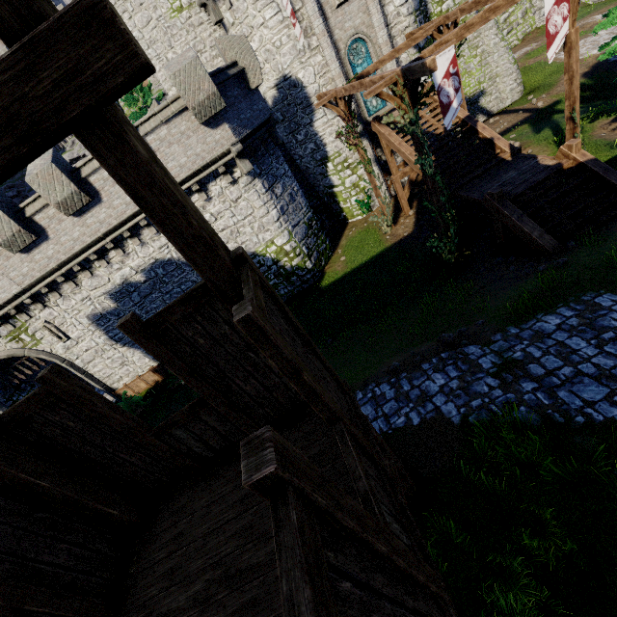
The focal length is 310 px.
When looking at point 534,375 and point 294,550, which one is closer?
point 294,550

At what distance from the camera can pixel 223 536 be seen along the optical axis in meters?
3.26

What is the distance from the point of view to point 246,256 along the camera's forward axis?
8.36 ft

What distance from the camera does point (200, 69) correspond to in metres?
11.7

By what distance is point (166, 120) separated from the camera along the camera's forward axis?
41.8ft

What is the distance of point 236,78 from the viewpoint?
45.5 ft

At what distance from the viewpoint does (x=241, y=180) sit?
15.0m

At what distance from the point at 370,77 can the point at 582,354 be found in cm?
1098

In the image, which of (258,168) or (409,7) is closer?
(258,168)

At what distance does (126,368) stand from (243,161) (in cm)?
1385

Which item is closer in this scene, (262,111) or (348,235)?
(262,111)

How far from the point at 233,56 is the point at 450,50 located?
9.47 metres

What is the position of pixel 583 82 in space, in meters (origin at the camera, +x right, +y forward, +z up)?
(16.60, 18.61, 13.64)

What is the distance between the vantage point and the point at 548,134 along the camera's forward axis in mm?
14914

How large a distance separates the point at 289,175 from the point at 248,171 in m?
3.28

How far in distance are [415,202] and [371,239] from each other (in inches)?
141

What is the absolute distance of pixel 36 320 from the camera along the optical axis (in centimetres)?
1600

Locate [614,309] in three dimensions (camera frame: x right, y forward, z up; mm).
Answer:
(6197, 6246, -29)

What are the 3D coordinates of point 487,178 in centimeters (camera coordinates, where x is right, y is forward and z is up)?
(742, 1280, 538)

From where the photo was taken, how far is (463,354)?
23.2 ft

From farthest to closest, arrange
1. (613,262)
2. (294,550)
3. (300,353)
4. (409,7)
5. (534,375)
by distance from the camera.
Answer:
(409,7) > (613,262) > (534,375) > (300,353) > (294,550)

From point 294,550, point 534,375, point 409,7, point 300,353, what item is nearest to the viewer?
point 294,550

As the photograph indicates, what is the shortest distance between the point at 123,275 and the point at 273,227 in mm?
8117
